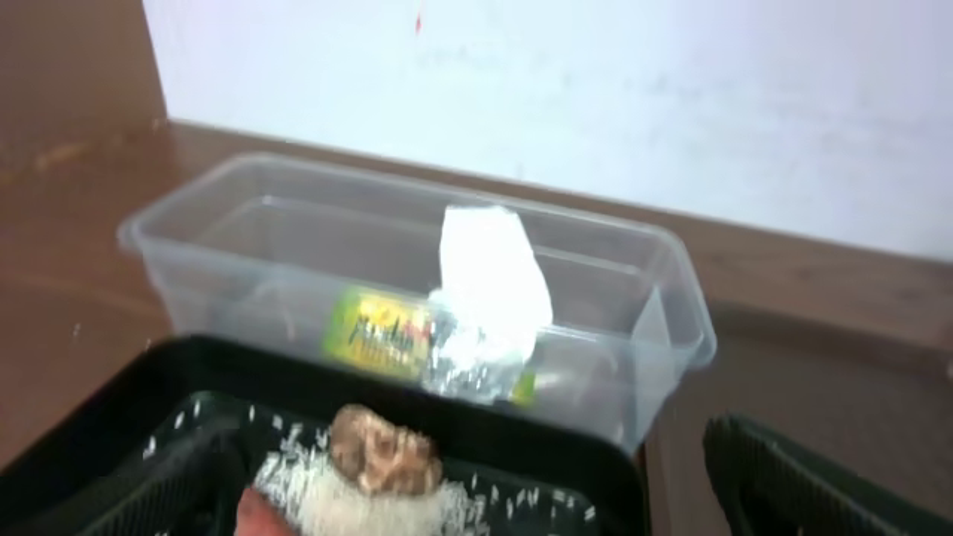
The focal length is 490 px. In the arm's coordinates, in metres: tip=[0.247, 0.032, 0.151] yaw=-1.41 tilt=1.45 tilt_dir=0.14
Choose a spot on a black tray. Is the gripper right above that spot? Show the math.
Black tray: pixel (194, 384)
Going straight down, the gripper lands: below the image
Error right in the image ≈ -0.148 m
Error up in the image ≈ 0.138 m
Image right, in the arm's axes = (cos(yaw), sin(yaw)) = (cos(-1.41), sin(-1.41)) = (0.160, -0.987)
Image up, in the arm's axes = (-sin(yaw), cos(yaw)) = (0.987, 0.160)
Move = error right × image right + error up × image up = -0.148 × (0.160, -0.987) + 0.138 × (0.987, 0.160) = (0.113, 0.168) m
New position = tip + move = (0.247, 0.032) + (0.113, 0.168) = (0.360, 0.200) m
Length of the move = √(0.113² + 0.168²) = 0.202 m
Lined up (within 0.02 m)? 0.202 ≥ 0.02, so no
